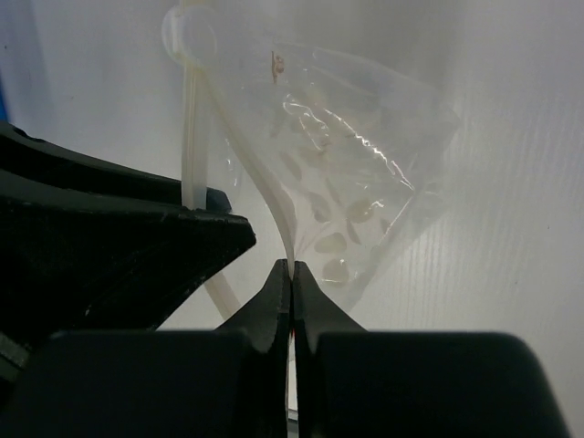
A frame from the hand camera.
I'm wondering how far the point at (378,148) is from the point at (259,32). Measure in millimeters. It comes to 113mm.
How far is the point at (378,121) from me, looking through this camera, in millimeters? 238mm or so.
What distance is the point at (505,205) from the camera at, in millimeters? The camera is 232mm from the point at (505,205).
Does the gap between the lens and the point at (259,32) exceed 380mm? No
